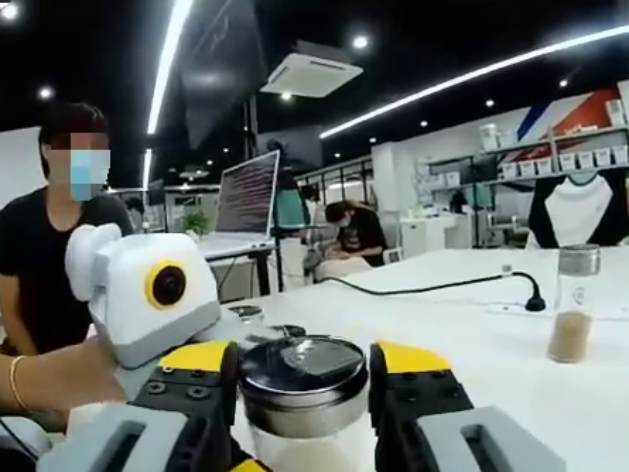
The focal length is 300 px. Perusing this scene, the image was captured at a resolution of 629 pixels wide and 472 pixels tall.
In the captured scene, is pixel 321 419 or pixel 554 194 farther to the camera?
pixel 554 194

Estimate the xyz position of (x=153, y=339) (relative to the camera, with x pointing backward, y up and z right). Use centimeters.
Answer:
(-13.6, -5.7, -8.5)

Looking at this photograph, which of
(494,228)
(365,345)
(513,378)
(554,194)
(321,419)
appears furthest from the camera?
(494,228)

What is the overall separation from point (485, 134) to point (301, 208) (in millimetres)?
4219

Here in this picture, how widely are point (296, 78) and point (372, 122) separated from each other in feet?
8.89

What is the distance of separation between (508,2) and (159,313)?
366.6cm

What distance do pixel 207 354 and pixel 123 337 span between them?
0.06 metres

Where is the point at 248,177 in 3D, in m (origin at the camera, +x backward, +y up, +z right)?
(-0.872, 0.176, -0.200)

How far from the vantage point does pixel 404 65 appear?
347.9 cm

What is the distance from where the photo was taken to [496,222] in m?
4.19

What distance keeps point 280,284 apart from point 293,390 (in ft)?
6.47

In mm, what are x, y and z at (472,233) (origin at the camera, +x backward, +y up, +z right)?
(-3924, -9, 2309)

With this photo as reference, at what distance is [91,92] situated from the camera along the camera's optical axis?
2846 mm

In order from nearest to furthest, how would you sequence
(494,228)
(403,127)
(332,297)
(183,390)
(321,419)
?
(183,390) < (321,419) < (332,297) < (494,228) < (403,127)

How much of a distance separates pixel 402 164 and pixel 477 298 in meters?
5.53

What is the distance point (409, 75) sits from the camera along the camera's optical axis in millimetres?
3754

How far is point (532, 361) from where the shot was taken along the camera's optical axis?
24.5 centimetres

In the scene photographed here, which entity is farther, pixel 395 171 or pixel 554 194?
pixel 395 171

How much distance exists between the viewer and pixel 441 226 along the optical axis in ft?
11.46

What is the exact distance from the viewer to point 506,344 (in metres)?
0.30

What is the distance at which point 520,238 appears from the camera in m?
3.47

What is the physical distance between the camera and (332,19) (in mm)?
2445

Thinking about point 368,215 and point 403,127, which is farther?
point 403,127
